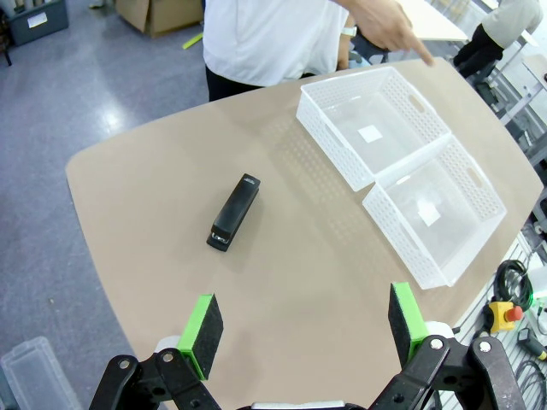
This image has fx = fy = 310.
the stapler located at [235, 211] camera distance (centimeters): 42
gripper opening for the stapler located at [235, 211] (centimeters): 3
